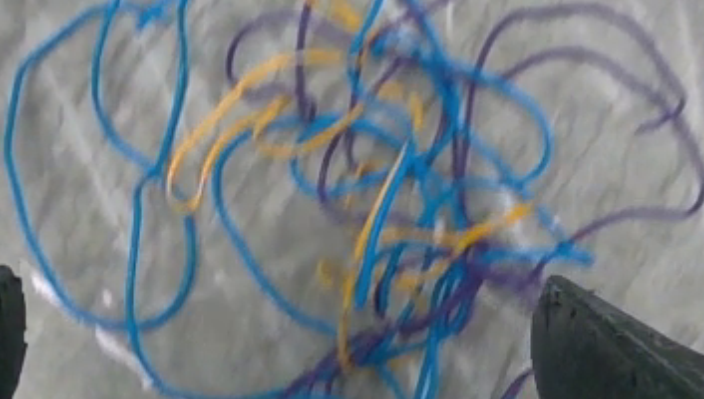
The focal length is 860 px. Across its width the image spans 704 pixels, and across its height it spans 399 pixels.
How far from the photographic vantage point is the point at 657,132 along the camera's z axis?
0.924ft

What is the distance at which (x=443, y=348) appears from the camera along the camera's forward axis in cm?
25.2

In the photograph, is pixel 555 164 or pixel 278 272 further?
pixel 555 164

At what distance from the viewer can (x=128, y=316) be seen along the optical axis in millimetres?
235

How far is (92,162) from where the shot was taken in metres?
0.24

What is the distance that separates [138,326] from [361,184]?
7.6cm

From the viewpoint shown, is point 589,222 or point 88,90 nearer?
point 88,90

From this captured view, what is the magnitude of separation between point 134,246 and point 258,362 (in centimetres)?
4.7

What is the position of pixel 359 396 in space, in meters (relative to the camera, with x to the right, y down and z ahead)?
(0.002, 0.055, 0.244)

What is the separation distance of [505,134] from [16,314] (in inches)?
6.64

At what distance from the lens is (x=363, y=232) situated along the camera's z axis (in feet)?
0.83

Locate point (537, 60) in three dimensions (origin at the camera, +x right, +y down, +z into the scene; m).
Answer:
(0.059, -0.045, 0.279)

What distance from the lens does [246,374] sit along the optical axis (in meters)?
0.24

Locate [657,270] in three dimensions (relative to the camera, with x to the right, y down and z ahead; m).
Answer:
(0.094, 0.022, 0.270)

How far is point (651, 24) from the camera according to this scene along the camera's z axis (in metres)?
0.29

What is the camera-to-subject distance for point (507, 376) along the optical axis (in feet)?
0.83

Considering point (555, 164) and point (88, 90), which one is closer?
point (88, 90)

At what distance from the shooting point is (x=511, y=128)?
272 millimetres

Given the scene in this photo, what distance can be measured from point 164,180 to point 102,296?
3.7cm

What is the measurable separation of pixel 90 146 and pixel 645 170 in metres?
0.17

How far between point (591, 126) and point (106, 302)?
0.16 m
